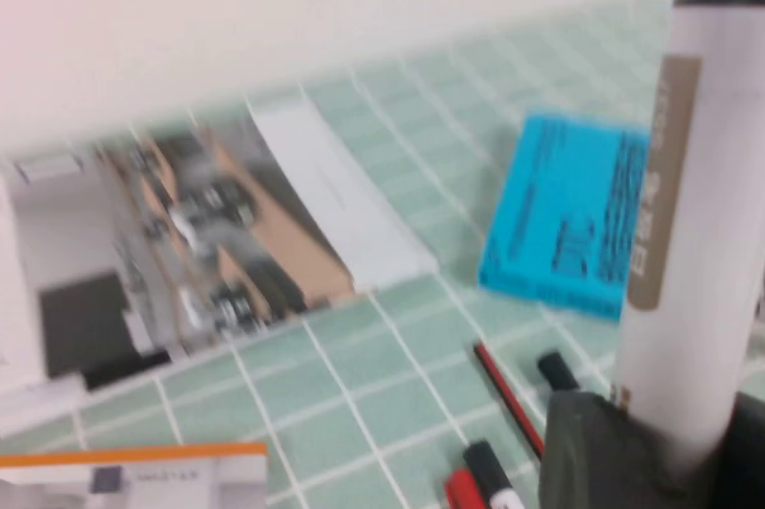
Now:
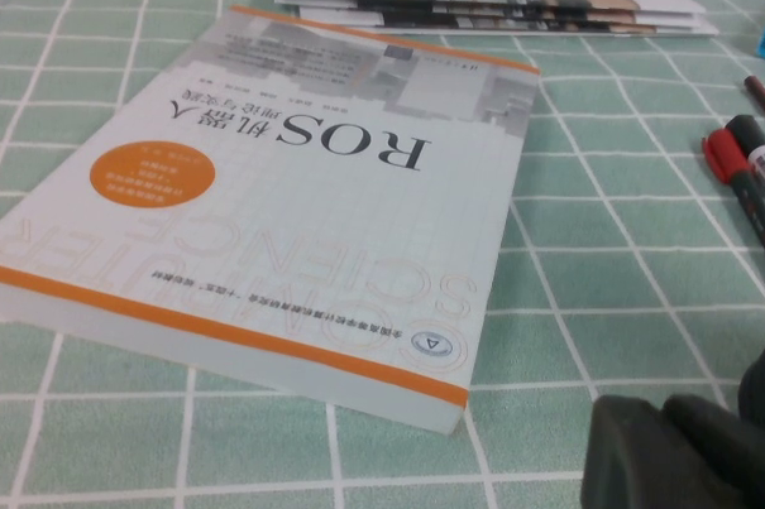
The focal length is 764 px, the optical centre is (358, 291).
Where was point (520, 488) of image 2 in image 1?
out of view
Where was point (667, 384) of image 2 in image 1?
out of view
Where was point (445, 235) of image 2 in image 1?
out of view
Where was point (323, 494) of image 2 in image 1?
out of view
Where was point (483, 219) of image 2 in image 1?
out of view
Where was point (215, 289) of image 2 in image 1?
out of view
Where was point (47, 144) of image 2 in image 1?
out of view
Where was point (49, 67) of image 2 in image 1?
out of view
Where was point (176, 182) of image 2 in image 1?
out of view
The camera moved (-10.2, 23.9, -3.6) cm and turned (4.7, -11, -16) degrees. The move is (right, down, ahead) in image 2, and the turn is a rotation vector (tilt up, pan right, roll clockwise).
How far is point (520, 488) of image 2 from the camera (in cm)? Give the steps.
Match in image 1: out of view, so can't triangulate
Depth by eye: about 25.1 cm
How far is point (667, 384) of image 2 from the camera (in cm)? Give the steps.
Match in image 1: out of view, so can't triangulate
Depth by eye: about 29.2 cm
